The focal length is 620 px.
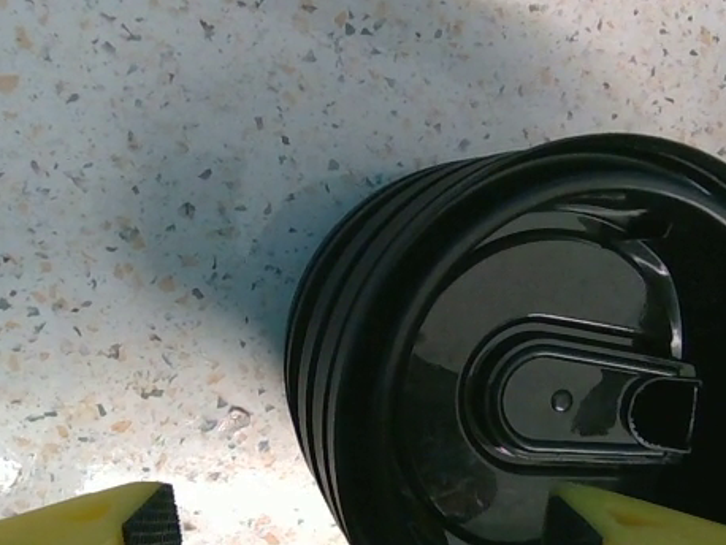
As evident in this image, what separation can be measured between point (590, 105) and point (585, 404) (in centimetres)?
9.2

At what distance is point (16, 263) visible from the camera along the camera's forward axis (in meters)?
0.13

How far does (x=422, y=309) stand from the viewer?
0.289 feet

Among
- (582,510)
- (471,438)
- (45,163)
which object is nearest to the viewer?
(582,510)

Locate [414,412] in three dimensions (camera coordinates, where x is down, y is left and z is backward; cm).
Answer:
(2.3, -0.9, -10.2)

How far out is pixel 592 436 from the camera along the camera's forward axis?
0.371ft

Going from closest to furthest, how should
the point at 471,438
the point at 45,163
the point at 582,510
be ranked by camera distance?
the point at 582,510 < the point at 471,438 < the point at 45,163

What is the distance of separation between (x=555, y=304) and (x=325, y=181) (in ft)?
0.21

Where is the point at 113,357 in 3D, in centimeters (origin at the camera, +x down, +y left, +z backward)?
(2.0, 5.8, -14.0)

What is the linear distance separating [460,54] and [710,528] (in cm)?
12.1

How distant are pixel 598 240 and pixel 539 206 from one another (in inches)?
0.97

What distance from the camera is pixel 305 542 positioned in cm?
15.8

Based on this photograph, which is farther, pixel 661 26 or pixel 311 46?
pixel 661 26

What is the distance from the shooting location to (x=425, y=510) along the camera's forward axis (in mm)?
105

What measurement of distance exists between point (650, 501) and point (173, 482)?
0.11 metres

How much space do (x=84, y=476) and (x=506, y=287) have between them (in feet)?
0.35

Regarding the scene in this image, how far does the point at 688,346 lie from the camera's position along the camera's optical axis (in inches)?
4.66

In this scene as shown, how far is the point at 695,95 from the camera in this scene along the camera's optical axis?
17.9 cm

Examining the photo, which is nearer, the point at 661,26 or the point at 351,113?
the point at 351,113

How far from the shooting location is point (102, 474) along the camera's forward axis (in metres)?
0.14

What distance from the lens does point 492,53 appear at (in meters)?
0.16

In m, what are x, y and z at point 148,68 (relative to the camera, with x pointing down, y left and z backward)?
(-0.045, 0.048, -0.136)

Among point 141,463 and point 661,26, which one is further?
point 661,26
